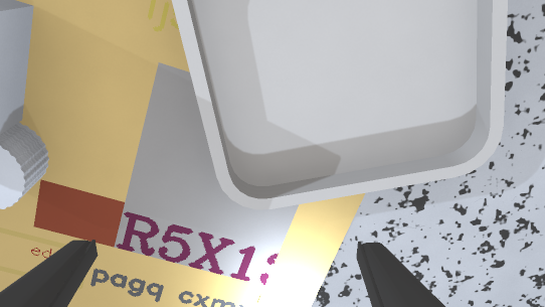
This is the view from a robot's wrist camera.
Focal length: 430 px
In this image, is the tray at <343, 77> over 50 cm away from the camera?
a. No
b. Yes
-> a.
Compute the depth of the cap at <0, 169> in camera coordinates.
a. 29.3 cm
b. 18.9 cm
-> b.
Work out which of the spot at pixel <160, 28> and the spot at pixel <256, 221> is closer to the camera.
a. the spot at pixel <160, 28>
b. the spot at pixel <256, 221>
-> a.
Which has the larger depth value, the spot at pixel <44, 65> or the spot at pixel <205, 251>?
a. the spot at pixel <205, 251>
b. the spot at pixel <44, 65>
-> a.
